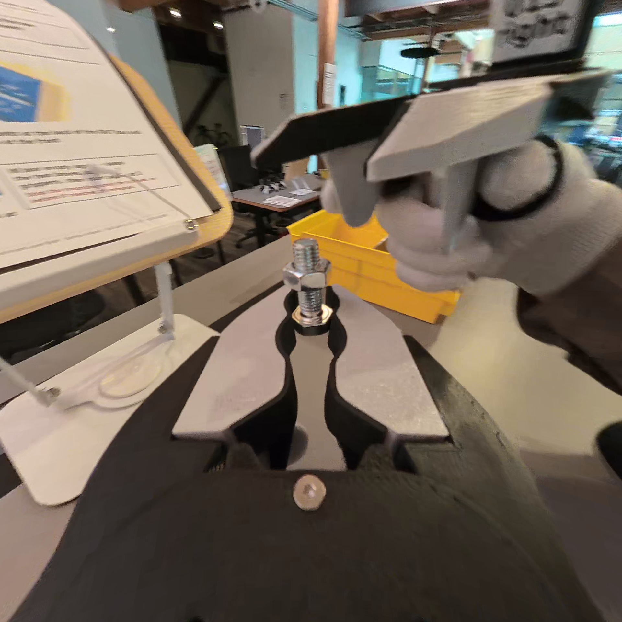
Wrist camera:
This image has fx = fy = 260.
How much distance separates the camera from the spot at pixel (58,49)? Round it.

Around 25cm.

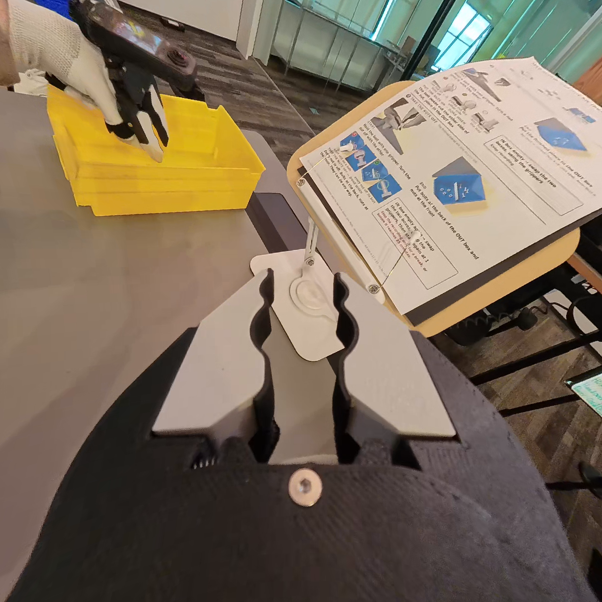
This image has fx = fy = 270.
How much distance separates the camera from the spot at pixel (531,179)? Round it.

Around 31cm.

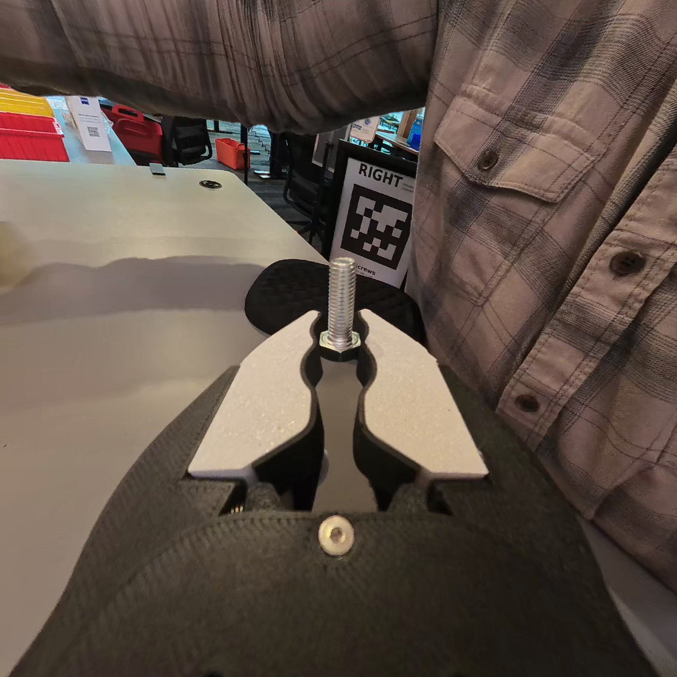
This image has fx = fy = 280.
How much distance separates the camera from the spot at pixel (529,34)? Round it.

Around 18cm.

